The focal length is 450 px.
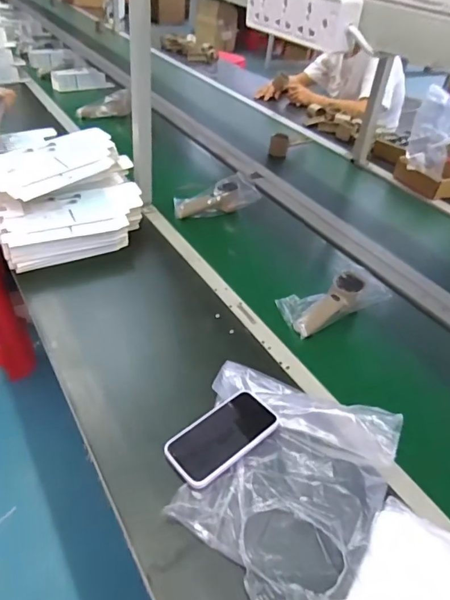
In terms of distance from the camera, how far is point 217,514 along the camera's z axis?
1.719ft

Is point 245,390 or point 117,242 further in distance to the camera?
point 117,242

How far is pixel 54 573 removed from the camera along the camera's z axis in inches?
46.23

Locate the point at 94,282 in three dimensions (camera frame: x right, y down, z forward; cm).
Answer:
(-26.2, -3.6, 90.4)

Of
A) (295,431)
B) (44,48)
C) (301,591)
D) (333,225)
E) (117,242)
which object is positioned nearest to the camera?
(301,591)

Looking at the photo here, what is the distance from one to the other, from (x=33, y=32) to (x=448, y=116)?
6.271 feet

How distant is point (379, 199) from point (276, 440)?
0.963 meters

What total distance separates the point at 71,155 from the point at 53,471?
0.889 metres

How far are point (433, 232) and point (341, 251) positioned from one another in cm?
37.2

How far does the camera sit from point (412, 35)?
416 millimetres

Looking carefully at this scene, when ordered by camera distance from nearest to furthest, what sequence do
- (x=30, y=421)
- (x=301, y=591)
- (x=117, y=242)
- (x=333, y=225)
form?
(x=301, y=591), (x=117, y=242), (x=333, y=225), (x=30, y=421)

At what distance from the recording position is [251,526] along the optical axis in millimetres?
531

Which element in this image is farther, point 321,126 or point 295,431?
point 321,126

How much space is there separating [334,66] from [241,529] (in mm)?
1857

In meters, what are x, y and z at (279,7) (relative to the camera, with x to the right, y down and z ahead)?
(0.061, -0.329, 0.508)

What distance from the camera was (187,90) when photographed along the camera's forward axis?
1897mm

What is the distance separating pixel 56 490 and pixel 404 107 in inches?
72.67

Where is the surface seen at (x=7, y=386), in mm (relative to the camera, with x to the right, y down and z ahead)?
(-722, 285, 1498)

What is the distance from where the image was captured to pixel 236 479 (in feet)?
1.837

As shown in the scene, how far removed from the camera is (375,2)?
44.1cm

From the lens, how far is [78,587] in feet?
3.655

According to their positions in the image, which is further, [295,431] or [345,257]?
[345,257]

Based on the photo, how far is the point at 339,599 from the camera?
17.77 inches
